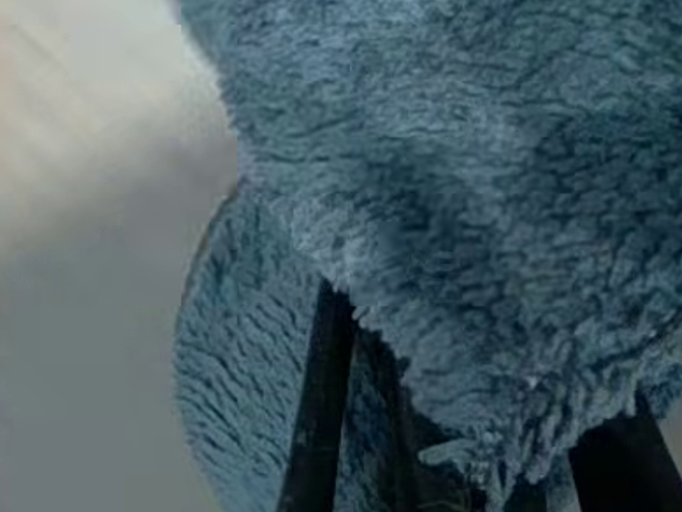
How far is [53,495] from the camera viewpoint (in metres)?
0.28

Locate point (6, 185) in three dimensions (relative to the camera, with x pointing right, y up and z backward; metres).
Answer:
(-0.077, 0.016, -0.264)

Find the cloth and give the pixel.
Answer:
(596, 18)

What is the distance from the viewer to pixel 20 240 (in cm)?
26.7

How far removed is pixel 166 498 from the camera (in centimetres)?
27.2

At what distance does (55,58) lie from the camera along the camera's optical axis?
0.25 meters

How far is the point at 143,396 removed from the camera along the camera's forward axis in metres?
0.27

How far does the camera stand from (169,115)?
25.0 centimetres

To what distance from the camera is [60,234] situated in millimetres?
263

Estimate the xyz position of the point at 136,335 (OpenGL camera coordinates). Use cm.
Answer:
(-4.7, -1.8, -26.4)

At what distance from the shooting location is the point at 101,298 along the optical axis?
264mm
